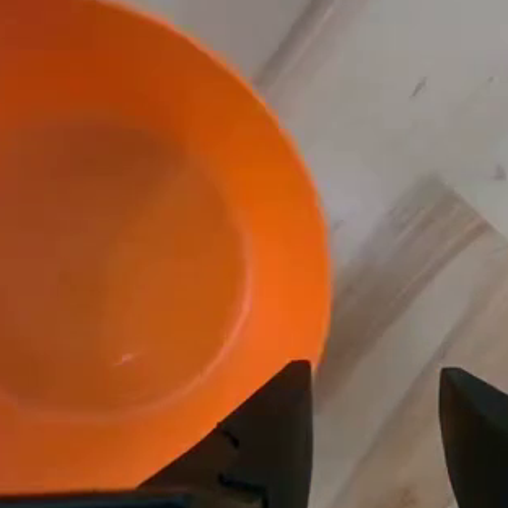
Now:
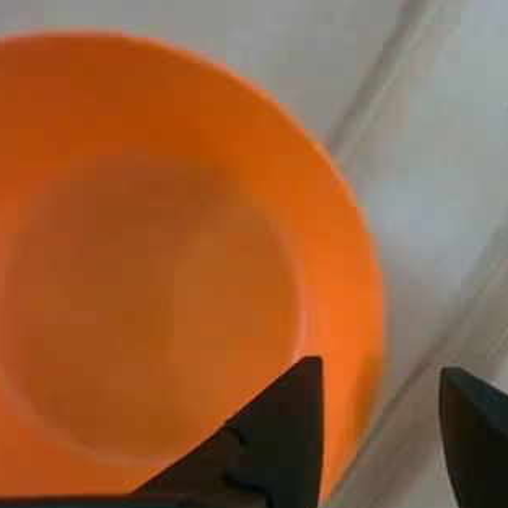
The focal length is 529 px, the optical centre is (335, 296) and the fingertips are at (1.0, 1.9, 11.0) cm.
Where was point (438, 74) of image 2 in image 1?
[346, 56]
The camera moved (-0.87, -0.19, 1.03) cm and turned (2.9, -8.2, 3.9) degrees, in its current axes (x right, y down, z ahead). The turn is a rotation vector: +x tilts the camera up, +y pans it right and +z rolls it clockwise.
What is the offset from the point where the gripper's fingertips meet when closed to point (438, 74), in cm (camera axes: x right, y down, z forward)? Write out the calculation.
Match in image 1: (346, 56)
Lens distortion: small
Without the rotation = (346, 56) rotated by (-2.9, 8.2, -3.9) degrees = (406, 82)
Parallax in x = 406 - 438 = -32 px
Pixels from centre = 406 - 335 = 71 px
Depth = (focal length × move right - pixels from centre × move ahead) / parallax = (529 × (-0.87) - 71 × 1.03) / (-32) = (-460.23 - 73.13) / (-32) = -533.36 / (-32) = 16.7 cm
Right of the camera = (x - centre x) × depth / focal length = (438 - 335) × 16.7 / 529 = 3.3 cm
Down from the camera = (y - centre y) × depth / focal length = (74 - 296) × 16.7 / 529 = -7.0 cm
From the fingertips = (right, down, depth) - fingertips = (3.3, -7.0, 16.7) - (1.0, 1.9, 11.0) = (2.3, -8.9, 5.7) cm
Between the fingers? no
